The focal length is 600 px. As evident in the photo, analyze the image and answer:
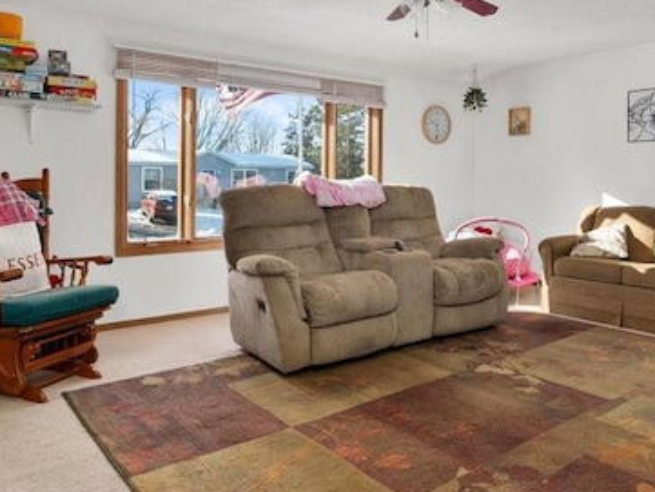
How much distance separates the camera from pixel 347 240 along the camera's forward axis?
13.6 feet

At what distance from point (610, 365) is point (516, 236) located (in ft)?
9.48

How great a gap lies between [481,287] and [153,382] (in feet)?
7.13

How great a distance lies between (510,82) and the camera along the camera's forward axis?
6.02 m

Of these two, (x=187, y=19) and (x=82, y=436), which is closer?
(x=82, y=436)

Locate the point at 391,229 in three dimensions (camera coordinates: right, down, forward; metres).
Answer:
(0.49, -0.13, 4.48)

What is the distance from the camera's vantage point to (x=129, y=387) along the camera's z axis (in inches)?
128

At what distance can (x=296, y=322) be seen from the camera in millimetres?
3306

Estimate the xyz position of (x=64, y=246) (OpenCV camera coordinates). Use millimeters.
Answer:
(-1848, -10, 4405)

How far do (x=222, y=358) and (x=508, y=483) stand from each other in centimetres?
206

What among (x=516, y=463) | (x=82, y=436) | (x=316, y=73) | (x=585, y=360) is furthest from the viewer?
(x=316, y=73)

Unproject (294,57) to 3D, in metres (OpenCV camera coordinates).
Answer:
(-0.28, -1.69, 5.28)

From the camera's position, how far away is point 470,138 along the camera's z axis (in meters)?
6.56

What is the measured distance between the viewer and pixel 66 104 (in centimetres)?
407

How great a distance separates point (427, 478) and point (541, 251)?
3149 millimetres

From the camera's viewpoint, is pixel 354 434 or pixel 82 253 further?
pixel 82 253

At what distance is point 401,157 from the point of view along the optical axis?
19.8ft

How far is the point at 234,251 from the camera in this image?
376cm

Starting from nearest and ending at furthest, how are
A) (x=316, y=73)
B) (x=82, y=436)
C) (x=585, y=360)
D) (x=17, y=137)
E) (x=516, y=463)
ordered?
(x=516, y=463), (x=82, y=436), (x=585, y=360), (x=17, y=137), (x=316, y=73)

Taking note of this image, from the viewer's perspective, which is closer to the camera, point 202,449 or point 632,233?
point 202,449

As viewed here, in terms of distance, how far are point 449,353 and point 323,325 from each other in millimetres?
867

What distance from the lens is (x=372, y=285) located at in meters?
3.56

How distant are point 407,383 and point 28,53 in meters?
3.11
